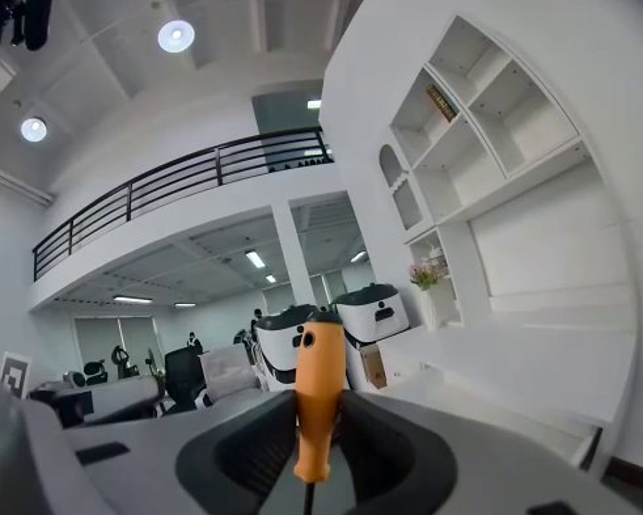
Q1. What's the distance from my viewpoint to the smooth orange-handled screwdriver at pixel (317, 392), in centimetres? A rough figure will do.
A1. 9 centimetres

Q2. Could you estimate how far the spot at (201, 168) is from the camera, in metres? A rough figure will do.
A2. 2.75 metres

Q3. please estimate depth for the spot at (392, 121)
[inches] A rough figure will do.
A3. 41 inches

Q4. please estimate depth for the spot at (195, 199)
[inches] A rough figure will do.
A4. 94 inches

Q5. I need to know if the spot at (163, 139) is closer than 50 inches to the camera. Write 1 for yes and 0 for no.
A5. 0

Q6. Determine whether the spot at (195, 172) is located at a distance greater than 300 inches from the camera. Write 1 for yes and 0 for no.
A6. 0

